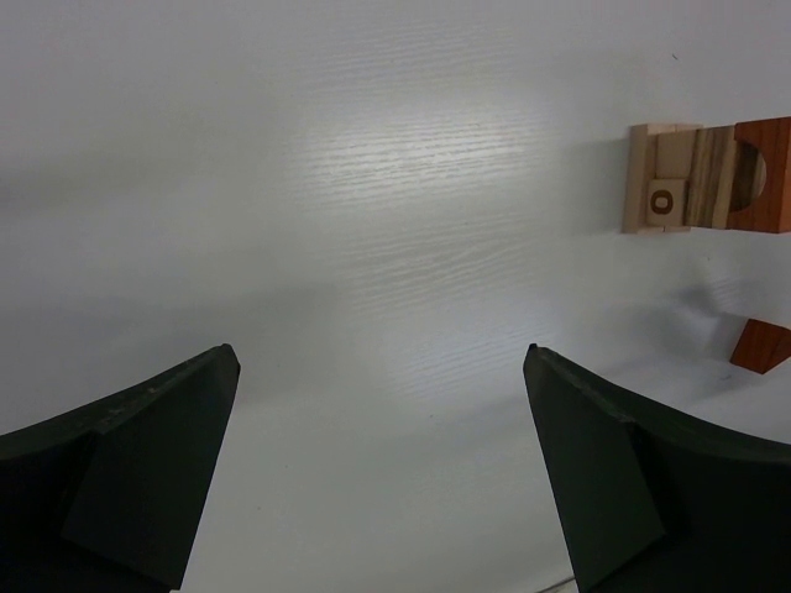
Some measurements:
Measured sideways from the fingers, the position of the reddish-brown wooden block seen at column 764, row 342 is 307 mm right.
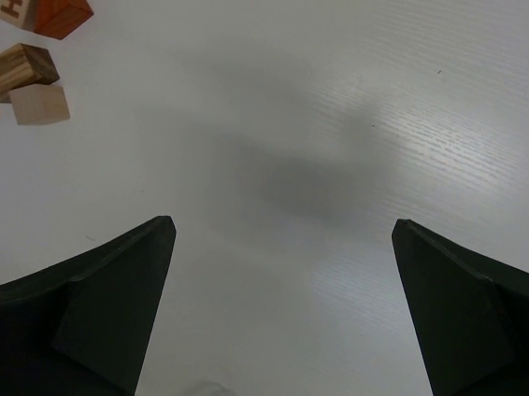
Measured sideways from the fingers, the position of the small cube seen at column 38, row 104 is 207 mm left.
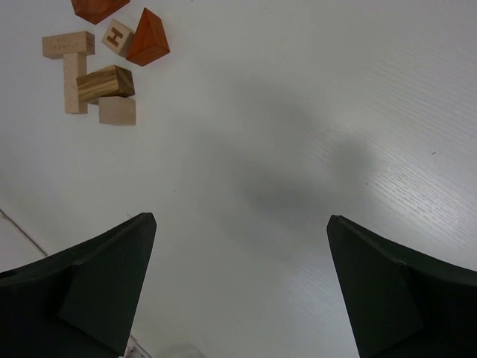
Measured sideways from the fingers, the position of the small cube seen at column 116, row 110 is 141 mm left.
